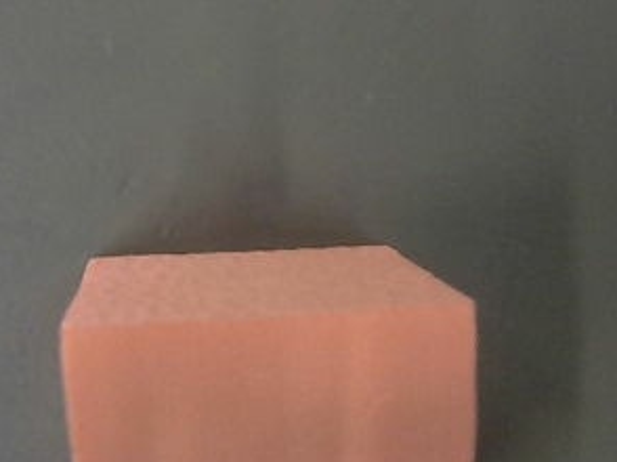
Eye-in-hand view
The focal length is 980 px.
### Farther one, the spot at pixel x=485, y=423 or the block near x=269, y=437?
spot at pixel x=485, y=423

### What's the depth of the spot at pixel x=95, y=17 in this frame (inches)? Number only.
7.2

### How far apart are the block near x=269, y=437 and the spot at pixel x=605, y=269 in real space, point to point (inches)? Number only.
3.7

